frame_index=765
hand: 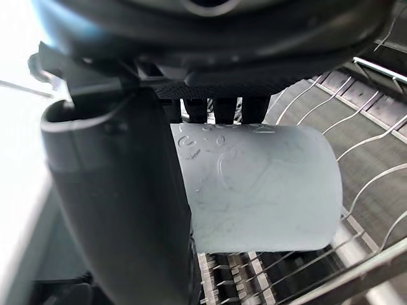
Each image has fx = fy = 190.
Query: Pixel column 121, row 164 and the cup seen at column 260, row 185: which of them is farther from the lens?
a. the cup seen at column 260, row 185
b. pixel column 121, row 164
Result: a.
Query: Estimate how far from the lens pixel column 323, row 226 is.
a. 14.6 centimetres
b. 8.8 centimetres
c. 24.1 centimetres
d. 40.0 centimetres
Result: b.
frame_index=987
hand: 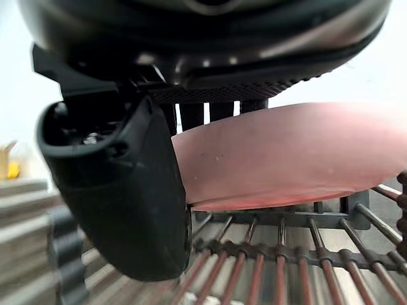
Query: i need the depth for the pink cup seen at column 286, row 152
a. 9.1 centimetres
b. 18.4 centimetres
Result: a.
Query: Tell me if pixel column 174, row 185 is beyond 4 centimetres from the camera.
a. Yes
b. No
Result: a.
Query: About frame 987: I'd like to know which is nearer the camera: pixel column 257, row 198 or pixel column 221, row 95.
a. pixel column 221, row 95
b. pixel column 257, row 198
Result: a.
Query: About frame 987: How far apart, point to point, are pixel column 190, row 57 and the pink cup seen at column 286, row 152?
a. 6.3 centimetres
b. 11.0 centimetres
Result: a.
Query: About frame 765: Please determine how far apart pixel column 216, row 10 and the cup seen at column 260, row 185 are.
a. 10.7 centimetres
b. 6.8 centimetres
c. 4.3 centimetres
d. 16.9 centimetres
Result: b.
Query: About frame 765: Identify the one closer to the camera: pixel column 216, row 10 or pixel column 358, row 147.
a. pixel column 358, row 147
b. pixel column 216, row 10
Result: b.
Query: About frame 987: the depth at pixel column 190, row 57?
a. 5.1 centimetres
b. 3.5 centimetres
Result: a.
